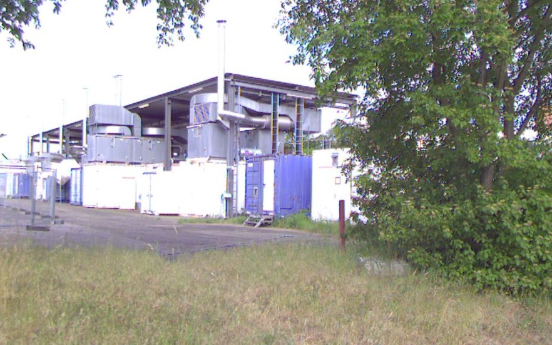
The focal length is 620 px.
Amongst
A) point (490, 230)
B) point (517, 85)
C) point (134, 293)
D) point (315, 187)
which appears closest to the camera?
point (134, 293)

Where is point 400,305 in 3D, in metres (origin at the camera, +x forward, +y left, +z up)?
(6.44, -1.29, -1.33)

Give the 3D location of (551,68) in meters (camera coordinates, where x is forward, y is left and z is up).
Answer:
(10.34, -4.45, 1.61)

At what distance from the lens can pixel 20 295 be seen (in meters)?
6.36

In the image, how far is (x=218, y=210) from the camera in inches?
1219

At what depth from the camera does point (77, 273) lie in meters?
7.21

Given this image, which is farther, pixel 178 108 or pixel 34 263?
pixel 178 108

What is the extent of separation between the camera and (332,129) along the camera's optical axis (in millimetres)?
11405

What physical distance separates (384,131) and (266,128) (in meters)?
22.4

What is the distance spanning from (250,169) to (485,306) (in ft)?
66.3

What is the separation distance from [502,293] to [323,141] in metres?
22.6

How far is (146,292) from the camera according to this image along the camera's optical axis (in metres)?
6.33

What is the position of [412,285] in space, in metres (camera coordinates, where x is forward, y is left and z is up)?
(7.62, -1.66, -1.33)

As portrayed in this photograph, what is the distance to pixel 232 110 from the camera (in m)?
30.3

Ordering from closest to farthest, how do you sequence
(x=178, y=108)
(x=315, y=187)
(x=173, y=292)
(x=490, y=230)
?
(x=173, y=292) → (x=490, y=230) → (x=315, y=187) → (x=178, y=108)

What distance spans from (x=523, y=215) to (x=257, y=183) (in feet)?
63.0

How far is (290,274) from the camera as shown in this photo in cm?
792

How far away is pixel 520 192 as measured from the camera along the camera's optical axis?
710 cm

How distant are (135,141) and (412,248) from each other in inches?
1390

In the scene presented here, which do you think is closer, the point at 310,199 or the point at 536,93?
the point at 536,93

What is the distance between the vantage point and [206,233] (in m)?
19.7

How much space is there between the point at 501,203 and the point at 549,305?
119 cm

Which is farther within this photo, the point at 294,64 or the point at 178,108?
the point at 178,108
